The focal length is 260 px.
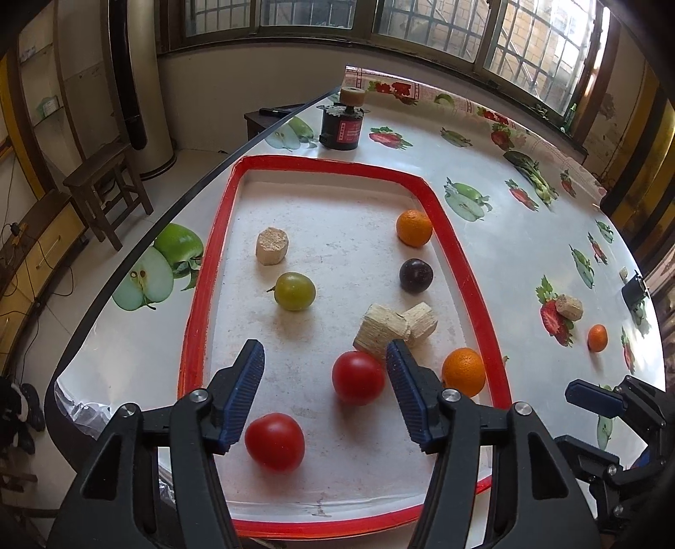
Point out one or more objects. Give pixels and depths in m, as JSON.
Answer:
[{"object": "red-rimmed tray", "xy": [464, 270], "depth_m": 0.202}, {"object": "tomato", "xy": [359, 378], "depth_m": 0.131}]

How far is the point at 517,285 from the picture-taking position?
0.759 ft

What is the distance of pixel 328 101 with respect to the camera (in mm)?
437

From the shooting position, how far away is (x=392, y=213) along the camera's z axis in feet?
0.85

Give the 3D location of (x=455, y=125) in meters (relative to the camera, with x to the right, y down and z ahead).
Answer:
(0.311, -0.359, 0.483)

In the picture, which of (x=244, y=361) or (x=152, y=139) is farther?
(x=152, y=139)

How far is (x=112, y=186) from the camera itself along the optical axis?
140.2 cm

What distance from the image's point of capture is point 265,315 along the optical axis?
0.576 feet

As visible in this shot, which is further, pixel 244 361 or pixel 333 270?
pixel 333 270

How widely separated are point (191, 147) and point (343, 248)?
2.08 meters

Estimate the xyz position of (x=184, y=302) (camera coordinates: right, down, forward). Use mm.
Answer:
(-107, 19, 178)

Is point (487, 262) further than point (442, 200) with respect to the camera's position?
No

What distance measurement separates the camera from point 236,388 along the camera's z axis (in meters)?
0.08

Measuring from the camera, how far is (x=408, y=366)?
0.09m

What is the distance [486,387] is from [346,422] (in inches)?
4.37

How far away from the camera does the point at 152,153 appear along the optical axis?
1.37 m

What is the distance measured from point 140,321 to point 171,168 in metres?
1.89

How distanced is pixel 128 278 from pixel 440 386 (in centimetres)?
22.0
